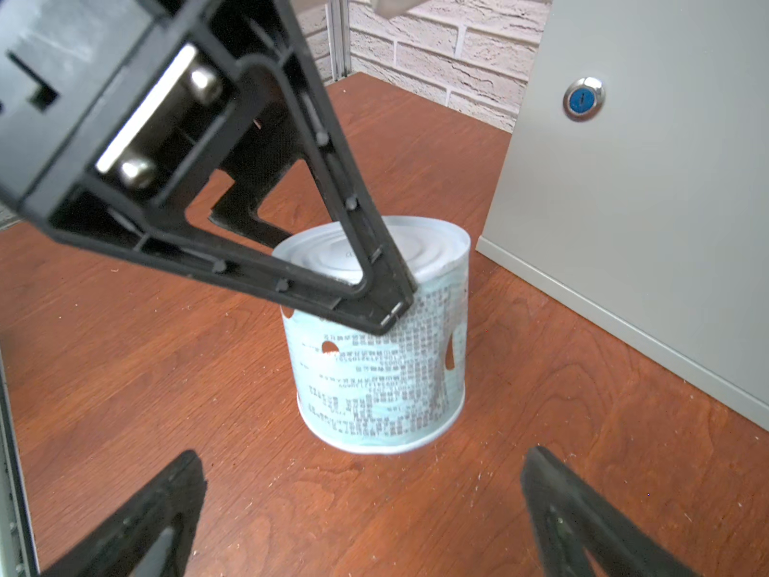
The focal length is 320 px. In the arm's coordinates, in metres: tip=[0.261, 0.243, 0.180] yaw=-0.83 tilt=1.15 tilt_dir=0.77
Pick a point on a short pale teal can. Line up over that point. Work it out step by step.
Short pale teal can: pixel (380, 365)
Going straight down, the gripper lands at: (374, 523)
Error right in the picture ~ 0.007 m
Error up in the picture ~ 0.024 m
Picture right, in the arm's axes = (cos(yaw), sin(yaw)) = (cos(-0.83), sin(-0.83)) = (0.675, -0.738)
Picture up, in the arm's axes = (-sin(yaw), cos(yaw)) = (0.738, 0.675)
Move = error right * picture right + error up * picture up = 0.007 * (0.675, -0.738) + 0.024 * (0.738, 0.675) = (0.022, 0.011) m
Target = tip + move = (0.261, 0.243) + (0.022, 0.011) = (0.283, 0.254) m
Length of the move = sqrt(0.022**2 + 0.011**2) = 0.025 m
Lined up before moving (within 0.02 m)? 0.025 >= 0.02, so no
